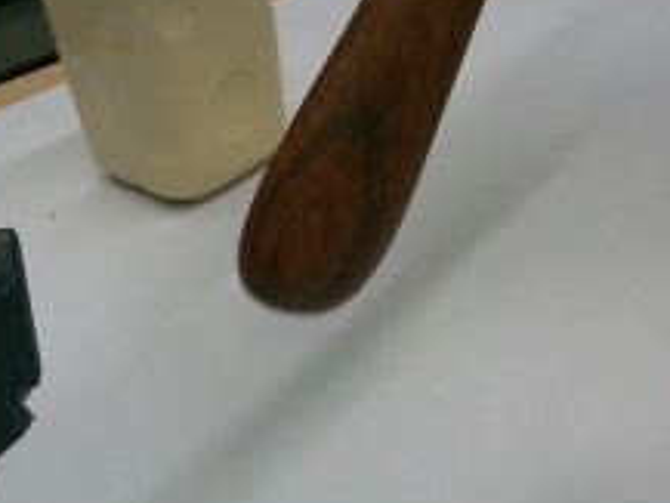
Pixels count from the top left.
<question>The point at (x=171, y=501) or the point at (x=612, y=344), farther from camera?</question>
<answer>point at (x=612, y=344)</answer>
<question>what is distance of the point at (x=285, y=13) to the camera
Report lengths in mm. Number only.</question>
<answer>556</answer>
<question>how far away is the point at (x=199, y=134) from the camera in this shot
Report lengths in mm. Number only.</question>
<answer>296</answer>
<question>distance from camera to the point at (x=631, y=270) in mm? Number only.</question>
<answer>267</answer>
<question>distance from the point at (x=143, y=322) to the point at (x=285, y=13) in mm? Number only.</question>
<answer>374</answer>
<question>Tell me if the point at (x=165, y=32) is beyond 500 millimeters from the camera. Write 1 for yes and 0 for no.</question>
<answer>0</answer>
